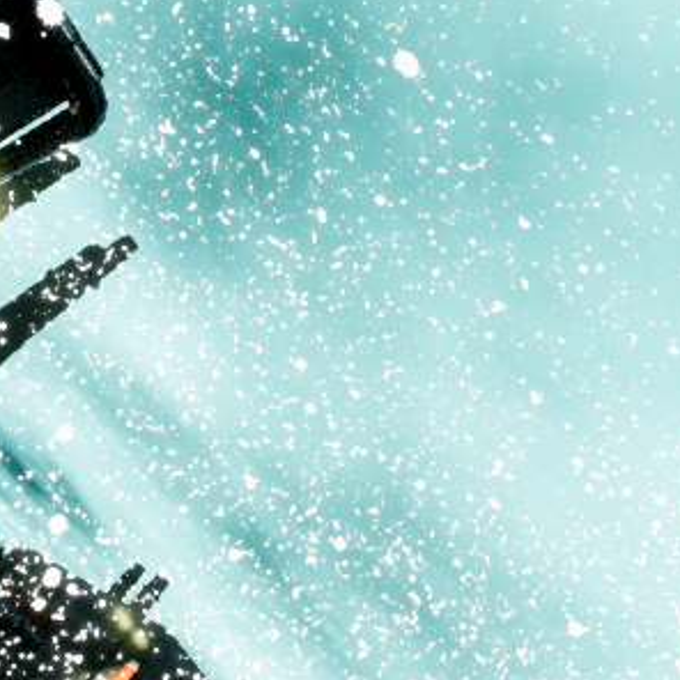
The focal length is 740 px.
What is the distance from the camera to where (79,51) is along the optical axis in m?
17.8

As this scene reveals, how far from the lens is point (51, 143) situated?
2036 cm

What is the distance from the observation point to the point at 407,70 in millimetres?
3146

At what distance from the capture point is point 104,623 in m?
46.4

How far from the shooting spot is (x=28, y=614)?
168ft

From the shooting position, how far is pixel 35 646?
1876 inches

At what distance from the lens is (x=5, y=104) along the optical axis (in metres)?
17.6

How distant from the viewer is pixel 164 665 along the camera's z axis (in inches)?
1689

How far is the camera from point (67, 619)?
4872 centimetres
